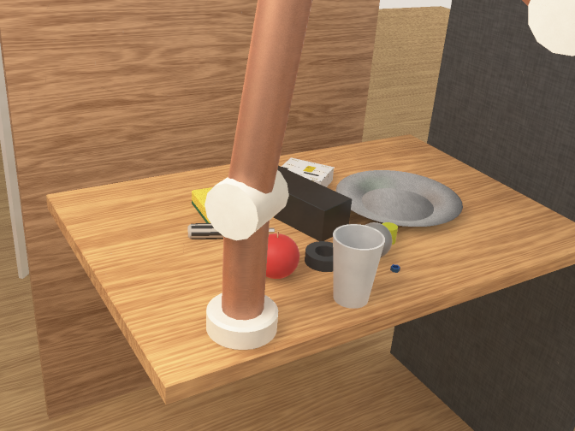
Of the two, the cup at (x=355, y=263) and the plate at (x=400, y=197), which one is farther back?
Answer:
The plate
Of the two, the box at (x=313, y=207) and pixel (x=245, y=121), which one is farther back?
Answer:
The box at (x=313, y=207)
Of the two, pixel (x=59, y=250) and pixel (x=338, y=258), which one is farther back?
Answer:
Pixel (x=59, y=250)
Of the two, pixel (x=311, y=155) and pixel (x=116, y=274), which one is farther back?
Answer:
Pixel (x=311, y=155)
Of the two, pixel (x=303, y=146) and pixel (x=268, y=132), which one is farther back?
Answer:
Pixel (x=303, y=146)
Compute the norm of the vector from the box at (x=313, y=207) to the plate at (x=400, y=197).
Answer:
243 millimetres
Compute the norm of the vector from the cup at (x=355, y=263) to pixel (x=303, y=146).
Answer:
808 millimetres
